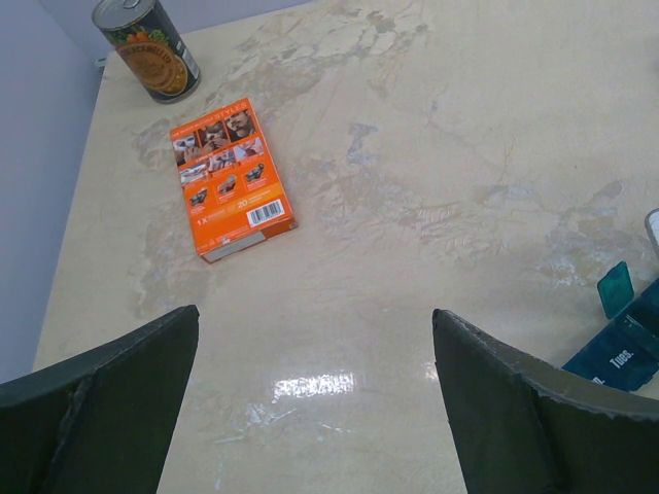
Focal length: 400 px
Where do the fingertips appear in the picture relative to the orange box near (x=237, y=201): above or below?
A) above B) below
B
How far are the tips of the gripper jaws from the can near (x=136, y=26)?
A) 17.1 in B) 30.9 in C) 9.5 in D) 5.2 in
A
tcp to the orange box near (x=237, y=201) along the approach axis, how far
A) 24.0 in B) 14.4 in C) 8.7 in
C
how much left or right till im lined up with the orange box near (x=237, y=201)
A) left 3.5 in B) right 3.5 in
A
